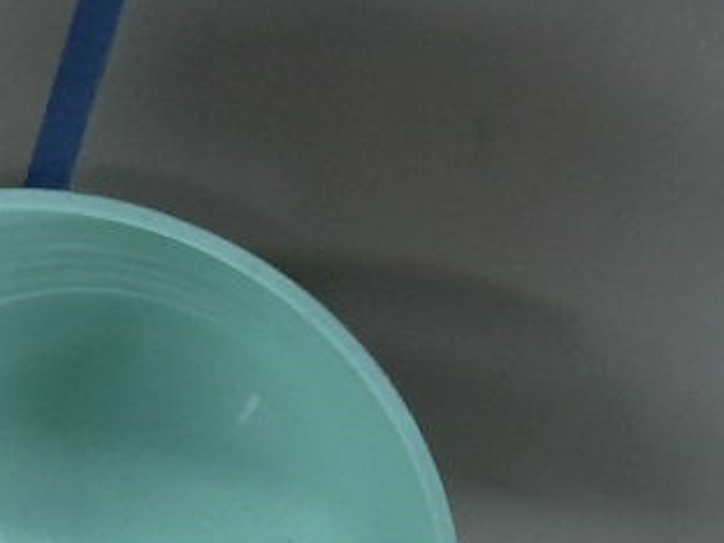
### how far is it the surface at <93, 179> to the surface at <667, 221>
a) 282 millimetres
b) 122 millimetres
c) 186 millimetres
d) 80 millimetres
b

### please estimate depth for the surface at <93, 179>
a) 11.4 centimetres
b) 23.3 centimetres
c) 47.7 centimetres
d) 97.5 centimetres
b

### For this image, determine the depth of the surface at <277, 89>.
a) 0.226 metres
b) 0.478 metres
a

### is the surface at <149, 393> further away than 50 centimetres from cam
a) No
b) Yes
a

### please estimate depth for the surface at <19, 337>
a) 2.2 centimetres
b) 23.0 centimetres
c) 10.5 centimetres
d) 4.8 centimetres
b

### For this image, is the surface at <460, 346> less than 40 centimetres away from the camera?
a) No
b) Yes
b

